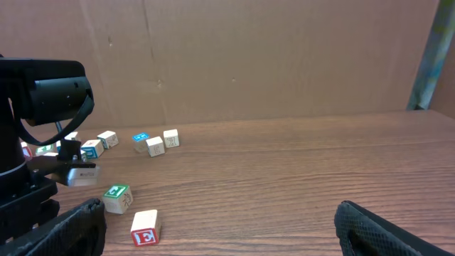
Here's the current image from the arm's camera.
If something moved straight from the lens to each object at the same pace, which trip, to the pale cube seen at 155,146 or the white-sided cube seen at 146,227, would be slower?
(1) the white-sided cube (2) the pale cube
(2) the pale cube
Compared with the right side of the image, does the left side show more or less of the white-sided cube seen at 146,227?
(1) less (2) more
(2) more
